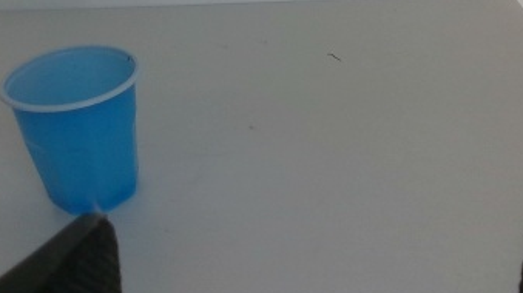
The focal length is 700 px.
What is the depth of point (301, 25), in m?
0.60
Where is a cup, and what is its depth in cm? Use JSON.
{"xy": [77, 130], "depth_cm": 35.0}
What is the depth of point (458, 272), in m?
0.33
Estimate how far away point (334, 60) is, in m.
0.54
